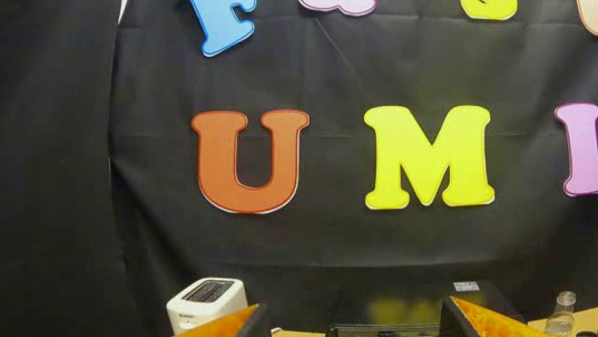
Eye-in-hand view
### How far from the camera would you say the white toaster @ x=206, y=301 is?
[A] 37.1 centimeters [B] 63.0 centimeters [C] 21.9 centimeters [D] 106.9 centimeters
[B]

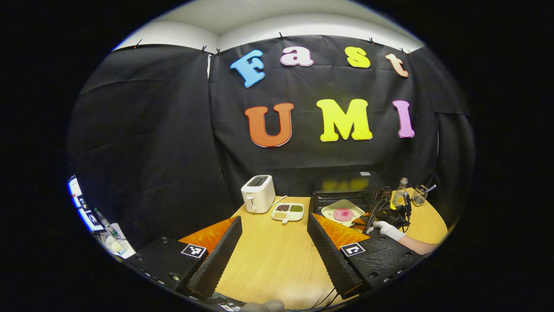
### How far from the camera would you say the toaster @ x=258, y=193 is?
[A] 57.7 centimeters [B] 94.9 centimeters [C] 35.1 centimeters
[A]

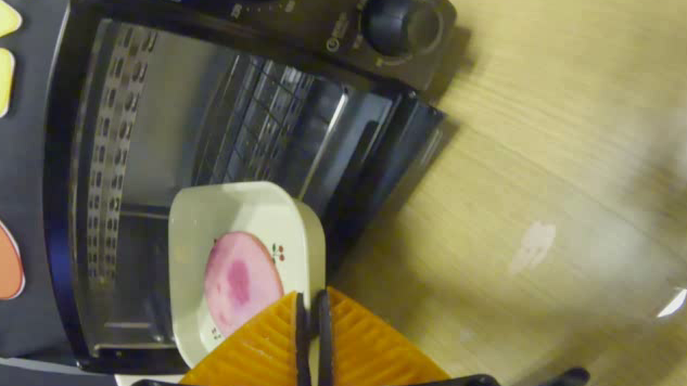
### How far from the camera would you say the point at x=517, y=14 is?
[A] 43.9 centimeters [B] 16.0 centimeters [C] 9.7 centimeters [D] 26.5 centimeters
[B]

